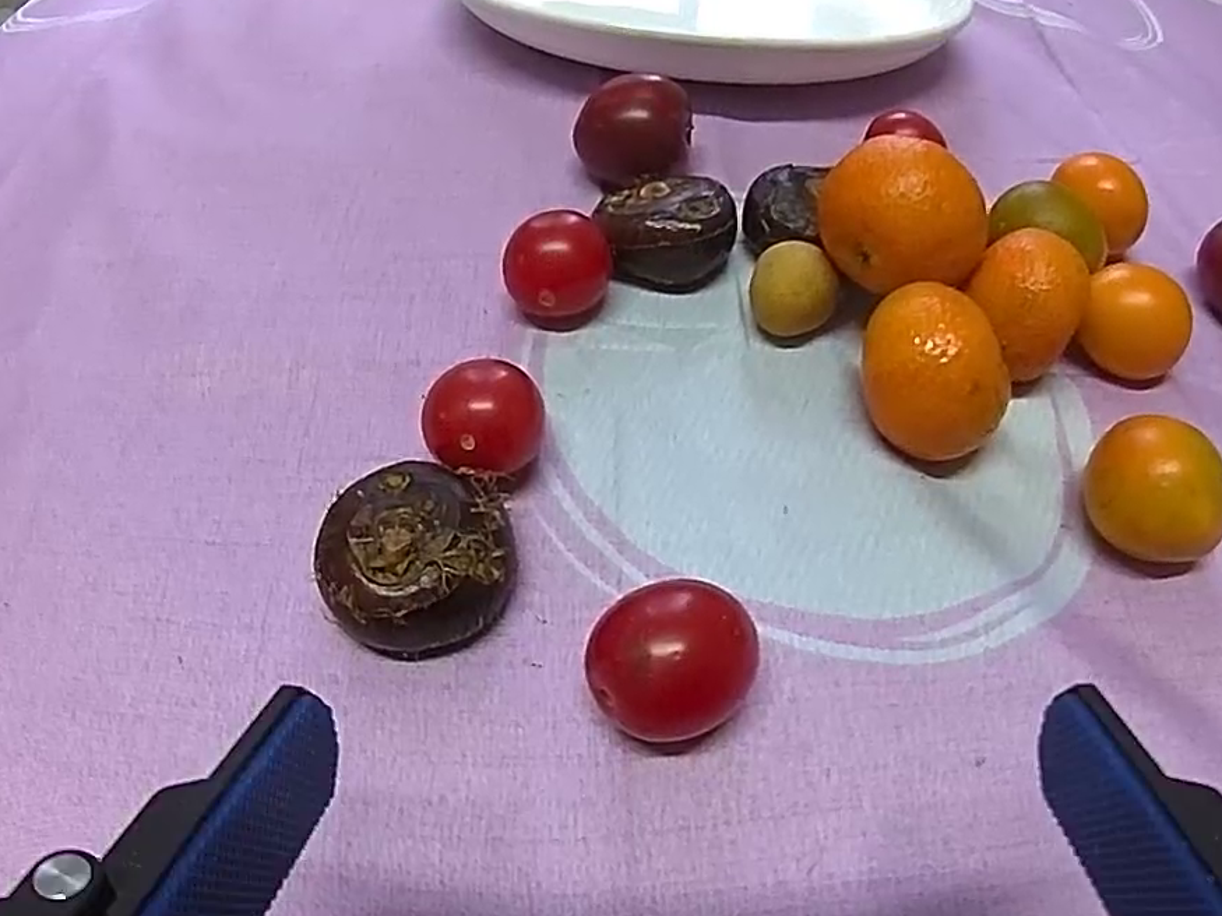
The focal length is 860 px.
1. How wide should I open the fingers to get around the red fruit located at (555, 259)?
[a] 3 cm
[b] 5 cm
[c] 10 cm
[a] 3 cm
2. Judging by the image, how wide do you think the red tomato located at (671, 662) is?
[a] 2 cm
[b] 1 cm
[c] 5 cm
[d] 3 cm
[d] 3 cm
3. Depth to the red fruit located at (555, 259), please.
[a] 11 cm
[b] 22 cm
[b] 22 cm
